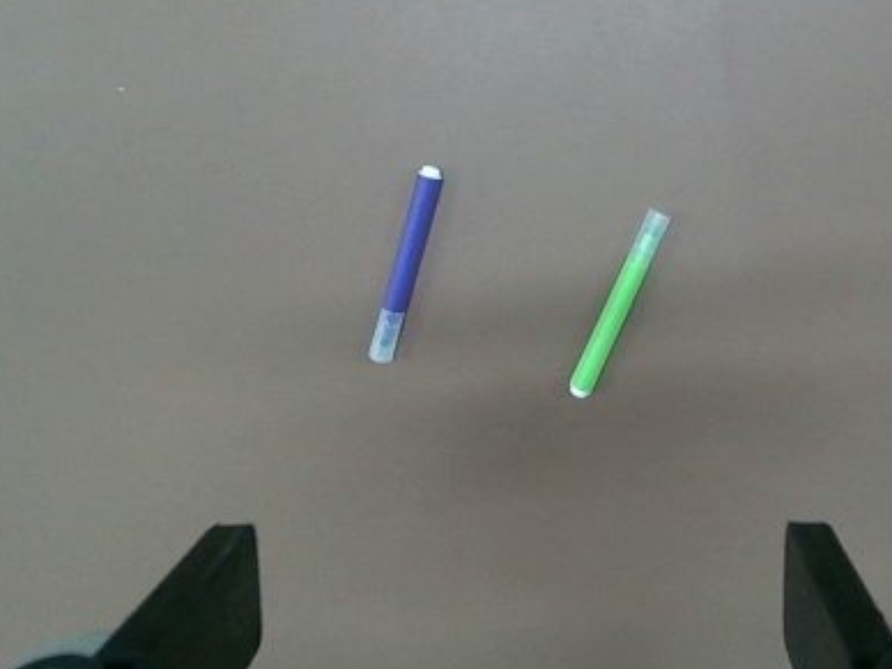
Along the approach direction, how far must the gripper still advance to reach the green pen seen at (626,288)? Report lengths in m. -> That'd be 0.407 m.
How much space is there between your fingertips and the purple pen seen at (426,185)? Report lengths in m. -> Close to 0.421 m.
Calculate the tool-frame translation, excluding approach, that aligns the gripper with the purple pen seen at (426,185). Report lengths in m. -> Move the gripper 0.088 m left and 0.041 m up.
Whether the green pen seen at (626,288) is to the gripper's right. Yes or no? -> yes
